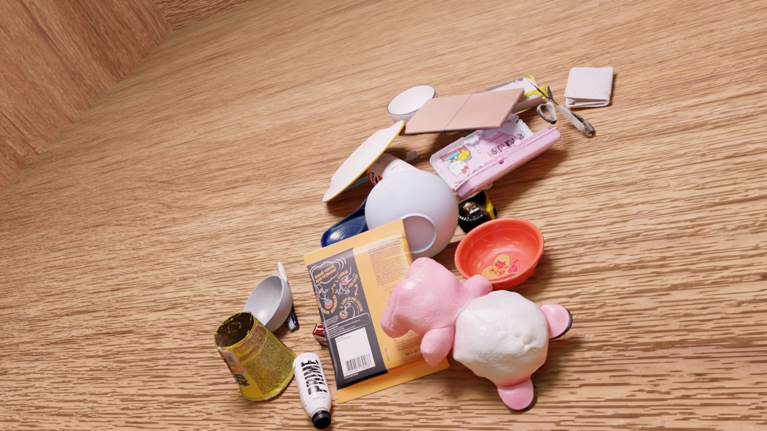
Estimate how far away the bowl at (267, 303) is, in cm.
92.0
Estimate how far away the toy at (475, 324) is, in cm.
68.5
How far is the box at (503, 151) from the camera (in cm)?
93.9
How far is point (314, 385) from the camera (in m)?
0.739
